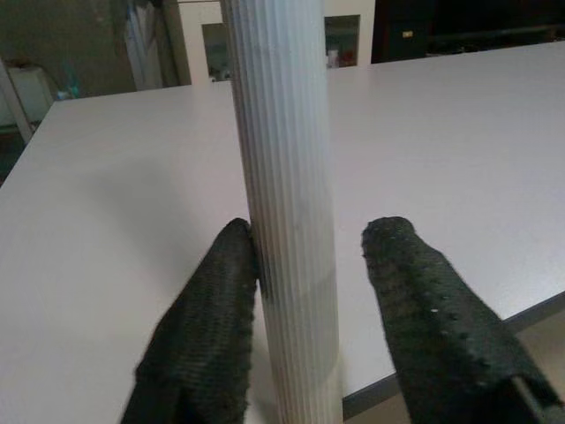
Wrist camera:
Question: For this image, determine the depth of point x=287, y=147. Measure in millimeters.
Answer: About 79 mm.

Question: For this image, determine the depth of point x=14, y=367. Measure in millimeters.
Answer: About 166 mm.

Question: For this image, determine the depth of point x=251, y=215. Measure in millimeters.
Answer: About 90 mm.

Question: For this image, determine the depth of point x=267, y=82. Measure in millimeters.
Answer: About 75 mm.

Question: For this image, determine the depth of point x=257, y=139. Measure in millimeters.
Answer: About 80 mm.

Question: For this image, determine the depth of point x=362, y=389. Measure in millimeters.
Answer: About 149 mm.

